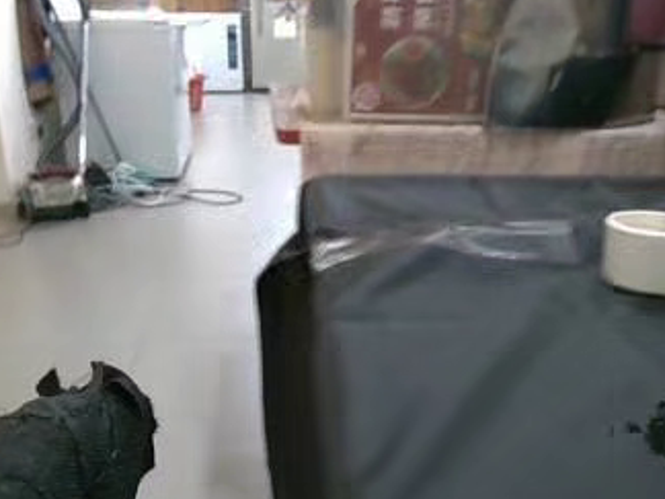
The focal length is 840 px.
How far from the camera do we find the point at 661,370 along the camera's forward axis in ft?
1.145

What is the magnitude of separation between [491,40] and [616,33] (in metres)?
0.169

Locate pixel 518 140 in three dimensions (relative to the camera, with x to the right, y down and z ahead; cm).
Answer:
(22.3, -13.0, 100.1)

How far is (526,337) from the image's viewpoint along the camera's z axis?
0.384 metres

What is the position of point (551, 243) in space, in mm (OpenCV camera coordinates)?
(139, -4, 526)

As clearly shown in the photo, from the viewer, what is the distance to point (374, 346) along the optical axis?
1.232ft

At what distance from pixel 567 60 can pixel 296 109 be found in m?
0.335

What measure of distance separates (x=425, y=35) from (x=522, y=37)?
0.114m

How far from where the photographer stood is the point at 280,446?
769 millimetres

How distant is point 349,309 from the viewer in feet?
1.383

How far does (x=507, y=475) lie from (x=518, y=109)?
0.782 m

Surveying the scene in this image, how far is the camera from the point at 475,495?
0.263 meters

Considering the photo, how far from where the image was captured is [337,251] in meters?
0.507

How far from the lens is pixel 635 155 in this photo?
3.291ft

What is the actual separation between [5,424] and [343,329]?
1.045ft

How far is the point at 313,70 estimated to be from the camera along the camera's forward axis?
1.044 meters

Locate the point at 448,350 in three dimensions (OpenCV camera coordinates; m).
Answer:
(0.052, 0.045, 0.371)
